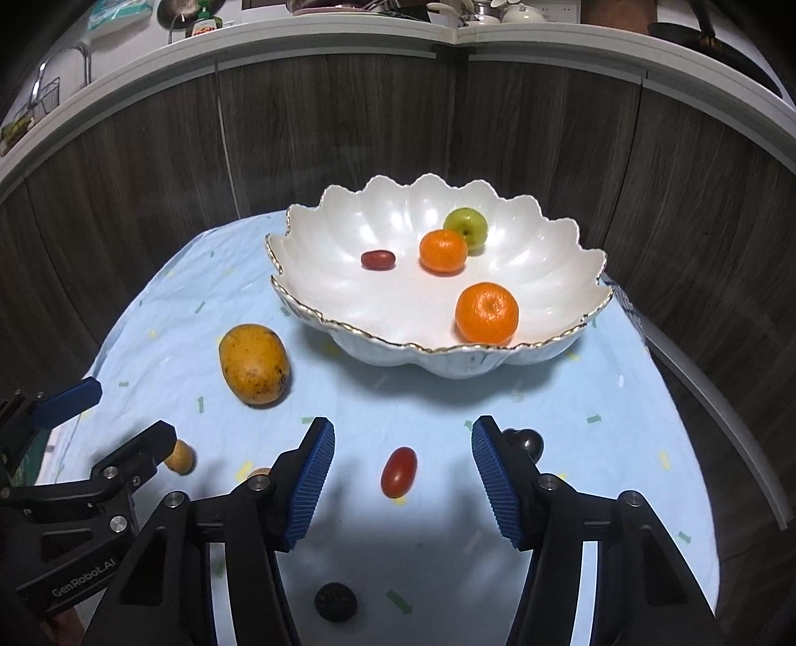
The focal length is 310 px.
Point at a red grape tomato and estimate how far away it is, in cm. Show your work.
Position in the image: (398, 472)
Endpoints: (383, 467), (415, 478)
Span in the image = sqrt((415 - 383)^2 + (478 - 467)^2) = 34 px
Actual span: about 1.8 cm
Depth = focal length * actual span / span in the image = 310 * 1.8 / 34 = 16.4 cm
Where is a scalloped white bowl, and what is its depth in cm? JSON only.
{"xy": [319, 239], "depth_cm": 27.6}
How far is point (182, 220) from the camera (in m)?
0.387
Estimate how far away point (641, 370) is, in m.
0.204
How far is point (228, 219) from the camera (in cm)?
43.6
